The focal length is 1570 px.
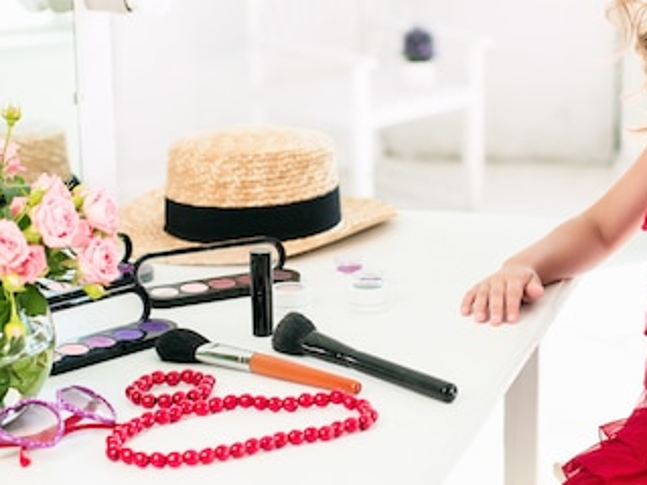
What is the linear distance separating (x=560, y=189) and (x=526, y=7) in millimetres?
624

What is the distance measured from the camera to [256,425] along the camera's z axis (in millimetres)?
1416

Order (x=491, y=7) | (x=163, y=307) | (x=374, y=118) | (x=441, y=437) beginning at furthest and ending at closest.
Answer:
(x=491, y=7) → (x=374, y=118) → (x=163, y=307) → (x=441, y=437)

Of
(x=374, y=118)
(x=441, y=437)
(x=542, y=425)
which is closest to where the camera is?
(x=441, y=437)

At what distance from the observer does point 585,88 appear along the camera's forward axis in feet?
16.0

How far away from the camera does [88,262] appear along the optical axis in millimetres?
1353

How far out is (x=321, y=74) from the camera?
465cm

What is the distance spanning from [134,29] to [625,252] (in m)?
1.43

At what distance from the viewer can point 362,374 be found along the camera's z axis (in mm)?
1527

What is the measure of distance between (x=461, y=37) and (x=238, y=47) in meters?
0.67

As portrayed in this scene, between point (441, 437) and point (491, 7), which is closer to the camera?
point (441, 437)

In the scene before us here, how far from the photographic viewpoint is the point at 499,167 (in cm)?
497

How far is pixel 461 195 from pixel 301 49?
27.9 inches

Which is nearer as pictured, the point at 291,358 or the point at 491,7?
the point at 291,358

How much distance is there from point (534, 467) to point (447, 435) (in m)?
0.69

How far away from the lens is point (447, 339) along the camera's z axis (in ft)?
5.31

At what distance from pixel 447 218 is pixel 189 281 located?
0.44m

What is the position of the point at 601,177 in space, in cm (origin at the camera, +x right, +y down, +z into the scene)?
(85, -20, 479)

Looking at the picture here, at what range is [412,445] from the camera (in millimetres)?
1355

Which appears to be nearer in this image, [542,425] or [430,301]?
[430,301]

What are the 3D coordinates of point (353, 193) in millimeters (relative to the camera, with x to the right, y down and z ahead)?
(80, -128, 4140)

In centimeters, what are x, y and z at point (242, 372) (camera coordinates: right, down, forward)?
(-8, 13, 155)

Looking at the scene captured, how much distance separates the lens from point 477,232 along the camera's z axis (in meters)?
2.04
